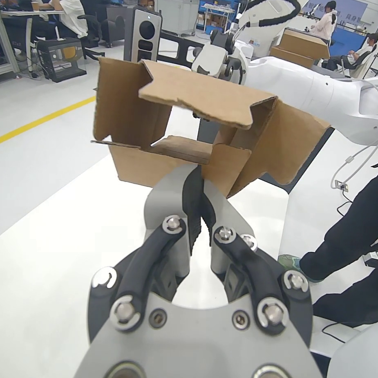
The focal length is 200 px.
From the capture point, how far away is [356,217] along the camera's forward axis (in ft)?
2.146

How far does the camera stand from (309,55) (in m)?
0.846

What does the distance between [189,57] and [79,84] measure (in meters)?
2.839

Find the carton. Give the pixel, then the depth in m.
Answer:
(189, 127), 2.063 m

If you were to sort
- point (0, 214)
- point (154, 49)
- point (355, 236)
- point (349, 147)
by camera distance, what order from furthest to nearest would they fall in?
point (349, 147) → point (0, 214) → point (355, 236) → point (154, 49)

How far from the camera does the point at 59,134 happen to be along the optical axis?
1.748 metres

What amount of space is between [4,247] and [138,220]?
0.296m

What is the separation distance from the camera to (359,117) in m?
0.298

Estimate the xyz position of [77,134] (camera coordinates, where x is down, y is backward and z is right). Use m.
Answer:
(-0.497, -1.782, -1.011)

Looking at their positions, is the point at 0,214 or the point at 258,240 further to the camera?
the point at 0,214

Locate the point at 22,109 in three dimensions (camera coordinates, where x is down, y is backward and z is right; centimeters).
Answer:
(-79.5, -193.6, -168.2)

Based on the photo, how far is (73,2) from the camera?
7.442ft

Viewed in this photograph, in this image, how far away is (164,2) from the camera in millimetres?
4682

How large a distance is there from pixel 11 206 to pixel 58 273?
47.59 inches

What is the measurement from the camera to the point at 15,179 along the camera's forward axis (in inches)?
54.30

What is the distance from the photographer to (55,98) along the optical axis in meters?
2.140

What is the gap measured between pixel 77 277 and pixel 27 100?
251.5 cm

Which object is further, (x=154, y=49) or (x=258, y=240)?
(x=258, y=240)
